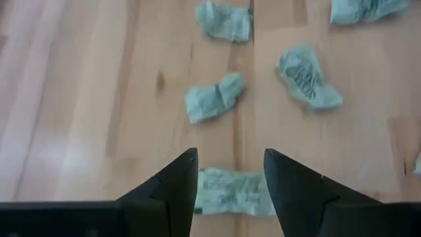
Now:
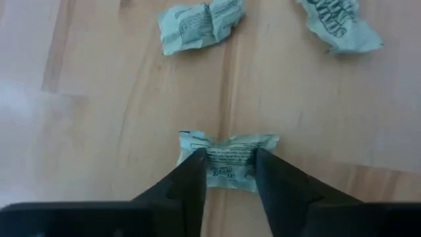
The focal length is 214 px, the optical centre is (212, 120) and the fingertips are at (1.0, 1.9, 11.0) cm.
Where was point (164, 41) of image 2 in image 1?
[190, 114]
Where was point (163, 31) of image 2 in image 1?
[188, 106]
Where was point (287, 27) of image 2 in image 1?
[275, 94]
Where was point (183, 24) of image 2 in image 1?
[201, 101]
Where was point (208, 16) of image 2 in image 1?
[218, 94]
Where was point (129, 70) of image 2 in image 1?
[166, 135]
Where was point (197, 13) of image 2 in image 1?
[211, 92]
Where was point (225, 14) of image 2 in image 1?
[230, 91]
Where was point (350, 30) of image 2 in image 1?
[319, 93]
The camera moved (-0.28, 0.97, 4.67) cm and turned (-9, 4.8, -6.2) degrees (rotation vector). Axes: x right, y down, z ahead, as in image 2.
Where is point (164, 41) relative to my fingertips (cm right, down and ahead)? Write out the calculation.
Match in image 1: (190, 114)
Lens distortion: small
With the camera's turn undone = (190, 114) rotated by (9, -4.8, 6.2) degrees = (174, 76)
Parallax in y = 76 - 41 = 35 px
Pixels from centre = 76 - 120 = -44 px
Depth = (focal length × move down - pixels from centre × move ahead) / parallax = (214 × 0.97 - (-44) × 4.67) / 35 = (207.58 - (-205.48)) / 35 = 413.06 / 35 = 11.8 cm
Right of the camera = (x - centre x) × depth / focal length = (164 - 212) × 11.8 / 214 = -2.6 cm
Down from the camera = (y - centre y) × depth / focal length = (41 - 120) × 11.8 / 214 = -4.4 cm
From the fingertips = (right, down, depth) - fingertips = (-2.6, -4.4, 11.8) - (1.0, 1.9, 11.0) = (-3.6, -6.3, 0.8) cm
Would the fingertips close on that exact spot? no
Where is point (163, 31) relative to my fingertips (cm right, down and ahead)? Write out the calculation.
Match in image 1: (188, 106)
Lens distortion: small
With the camera's turn undone = (188, 106) rotated by (9, -4.8, 6.2) degrees = (172, 68)
Parallax in y = 68 - 31 = 37 px
Pixels from centre = 68 - 120 = -52 px
Depth = (focal length × move down - pixels from centre × move ahead) / parallax = (214 × 0.97 - (-52) × 4.67) / 37 = (207.58 - (-242.84)) / 37 = 450.42 / 37 = 12.2 cm
Right of the camera = (x - centre x) × depth / focal length = (163 - 212) × 12.2 / 214 = -2.8 cm
Down from the camera = (y - centre y) × depth / focal length = (31 - 120) × 12.2 / 214 = -5.1 cm
From the fingertips = (right, down, depth) - fingertips = (-2.8, -5.1, 12.2) - (1.0, 1.9, 11.0) = (-3.8, -7.0, 1.2) cm
Would the fingertips close on that exact spot? no
